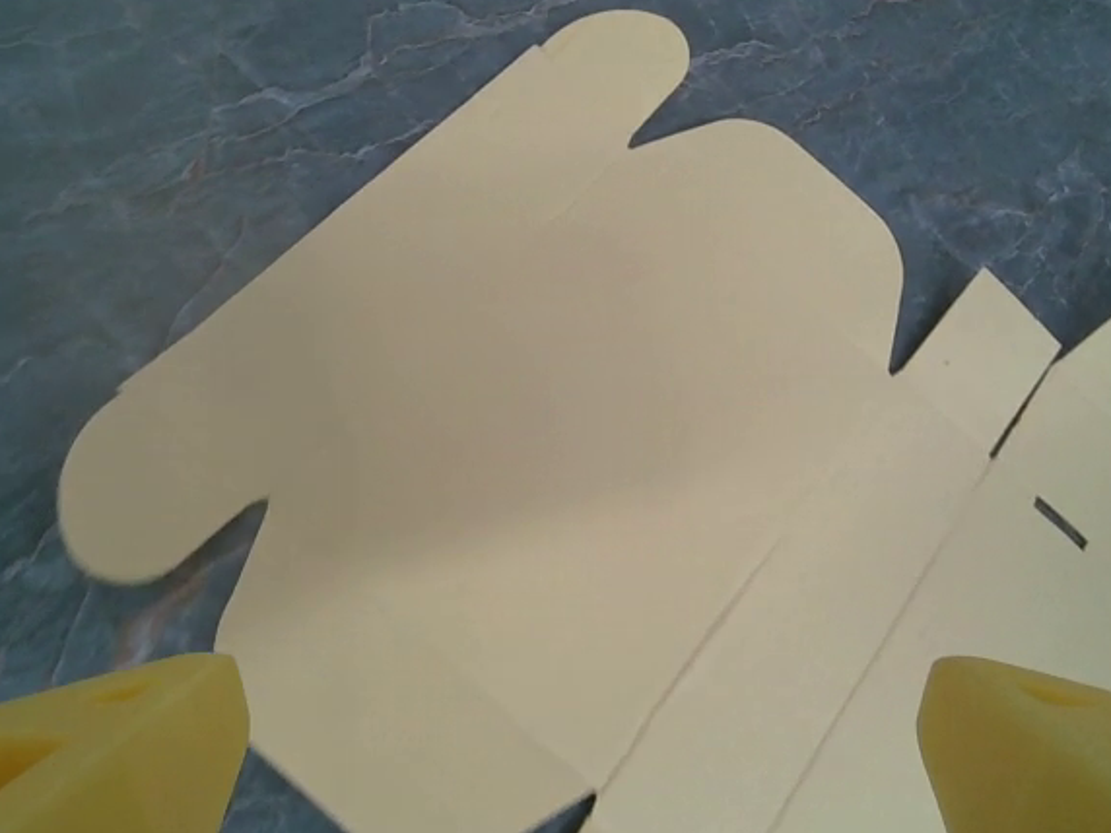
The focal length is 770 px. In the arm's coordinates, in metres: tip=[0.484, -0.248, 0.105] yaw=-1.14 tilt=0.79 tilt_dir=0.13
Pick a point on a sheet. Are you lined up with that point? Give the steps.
Sheet: at (542, 465)
Spot straight below the gripper: (477, 666)
Error right in the image ≈ 0.015 m
Error up in the image ≈ 0.048 m
Image right, in the arm's axes = (cos(yaw), sin(yaw)) = (cos(-1.14), sin(-1.14)) = (0.418, -0.909)
Image up, in the arm's axes = (-sin(yaw), cos(yaw)) = (0.909, 0.418)
Move = error right · image right + error up · image up = 0.015 · (0.418, -0.909) + 0.048 · (0.909, 0.418) = (0.050, 0.006) m
Target = tip + move = (0.484, -0.248) + (0.050, 0.006) = (0.534, -0.242) m
Distance to move = √(0.050² + 0.006²) = 0.050 m
Lined up (within 0.02 m)? 0.050 ≥ 0.02, so no
